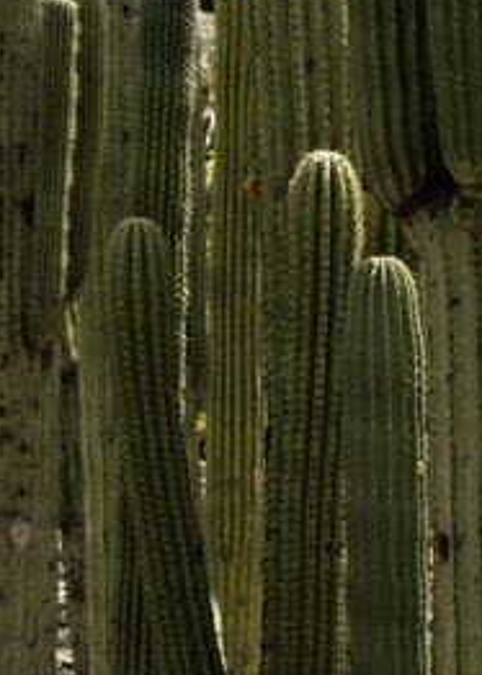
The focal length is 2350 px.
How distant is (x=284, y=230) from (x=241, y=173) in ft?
12.2

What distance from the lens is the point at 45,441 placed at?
8.45m

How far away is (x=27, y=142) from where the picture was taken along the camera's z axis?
798 cm

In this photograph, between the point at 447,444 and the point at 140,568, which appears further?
the point at 140,568

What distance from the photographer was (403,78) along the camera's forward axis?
13.5 feet

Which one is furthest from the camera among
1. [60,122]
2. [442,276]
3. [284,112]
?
[60,122]

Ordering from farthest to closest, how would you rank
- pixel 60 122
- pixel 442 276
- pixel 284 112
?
1. pixel 60 122
2. pixel 284 112
3. pixel 442 276

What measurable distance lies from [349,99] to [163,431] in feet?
2.64

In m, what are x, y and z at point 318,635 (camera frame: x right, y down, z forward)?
(0.15, 0.59, 4.74)

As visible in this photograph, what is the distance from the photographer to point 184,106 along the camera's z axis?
214 inches

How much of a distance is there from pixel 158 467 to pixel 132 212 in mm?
804

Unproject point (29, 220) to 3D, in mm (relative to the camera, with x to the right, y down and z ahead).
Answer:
(-718, -398, 7973)

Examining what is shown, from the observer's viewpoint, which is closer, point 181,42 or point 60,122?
point 181,42

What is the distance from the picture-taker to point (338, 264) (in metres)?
4.62

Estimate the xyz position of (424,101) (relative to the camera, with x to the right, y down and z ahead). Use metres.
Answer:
(0.32, -0.42, 4.13)

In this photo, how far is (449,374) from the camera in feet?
13.4

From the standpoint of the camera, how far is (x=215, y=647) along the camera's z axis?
16.3 feet

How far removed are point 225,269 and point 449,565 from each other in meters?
4.53

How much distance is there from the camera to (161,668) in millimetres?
5061

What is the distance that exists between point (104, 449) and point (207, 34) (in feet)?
16.9

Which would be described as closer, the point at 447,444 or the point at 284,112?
the point at 447,444

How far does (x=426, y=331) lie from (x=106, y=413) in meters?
4.40

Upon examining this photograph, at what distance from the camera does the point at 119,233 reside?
4950mm
